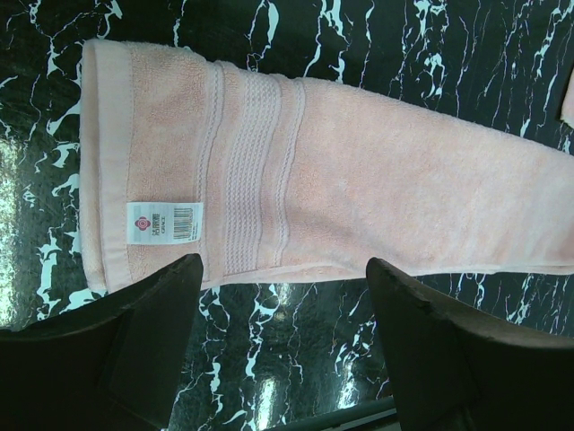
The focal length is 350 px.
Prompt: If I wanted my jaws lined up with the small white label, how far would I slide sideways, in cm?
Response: 8.7 left

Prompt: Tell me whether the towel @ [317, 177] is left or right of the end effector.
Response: right

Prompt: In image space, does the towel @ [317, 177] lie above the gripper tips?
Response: yes

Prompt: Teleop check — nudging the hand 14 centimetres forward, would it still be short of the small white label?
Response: no

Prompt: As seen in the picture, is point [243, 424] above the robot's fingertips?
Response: no

